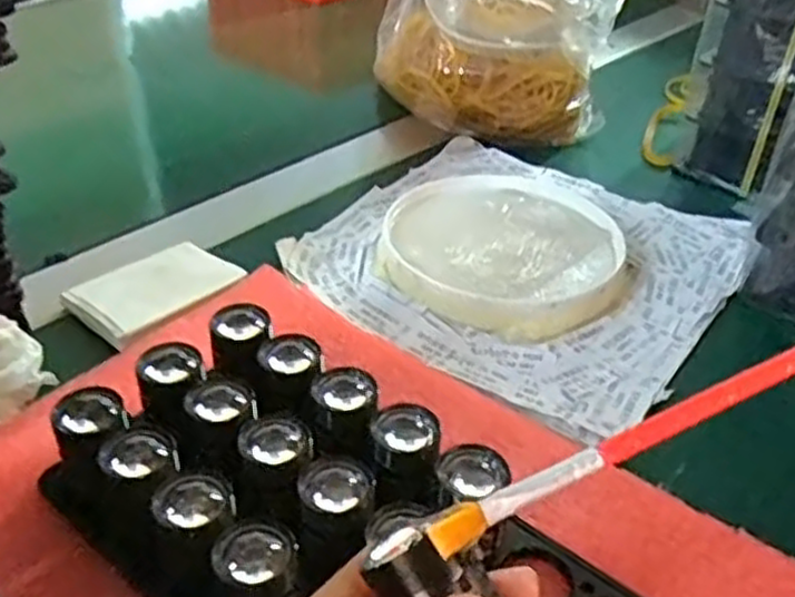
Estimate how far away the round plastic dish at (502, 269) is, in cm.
41.7
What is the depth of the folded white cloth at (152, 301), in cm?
38.3
